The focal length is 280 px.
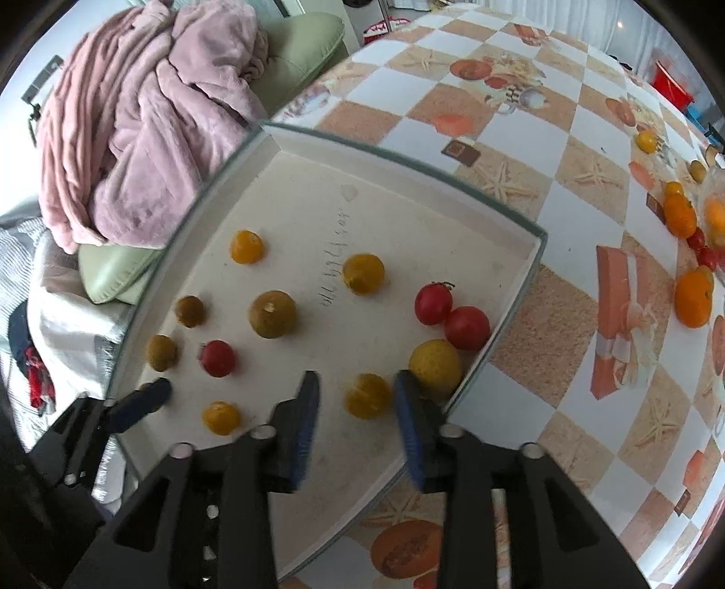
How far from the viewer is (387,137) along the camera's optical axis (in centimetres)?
18.2

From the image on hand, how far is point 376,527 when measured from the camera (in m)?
0.125

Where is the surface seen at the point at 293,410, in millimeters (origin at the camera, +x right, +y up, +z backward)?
(-21, -35, -90)

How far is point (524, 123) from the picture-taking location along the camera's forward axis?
0.154 meters

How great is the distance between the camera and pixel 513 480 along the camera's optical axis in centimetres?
6.3

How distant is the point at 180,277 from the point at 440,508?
0.244 meters

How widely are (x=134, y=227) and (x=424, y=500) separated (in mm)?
596

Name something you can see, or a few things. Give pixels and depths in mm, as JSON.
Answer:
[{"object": "checked cloth", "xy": [544, 136], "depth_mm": 147}, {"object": "pale yellow fruit", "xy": [435, 365], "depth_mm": 116}]

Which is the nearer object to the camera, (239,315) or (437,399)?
(437,399)

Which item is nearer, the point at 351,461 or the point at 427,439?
the point at 427,439

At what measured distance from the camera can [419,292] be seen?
0.133m

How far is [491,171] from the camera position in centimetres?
15.4

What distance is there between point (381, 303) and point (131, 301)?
71.2 cm

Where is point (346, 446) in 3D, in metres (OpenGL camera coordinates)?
(-0.005, -0.075, -0.139)

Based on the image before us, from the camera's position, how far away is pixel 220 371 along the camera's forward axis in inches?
6.05

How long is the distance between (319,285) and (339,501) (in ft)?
0.422

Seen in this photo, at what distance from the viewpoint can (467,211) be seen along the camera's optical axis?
0.444 feet

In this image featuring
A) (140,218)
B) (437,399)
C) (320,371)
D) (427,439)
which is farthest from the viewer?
(140,218)
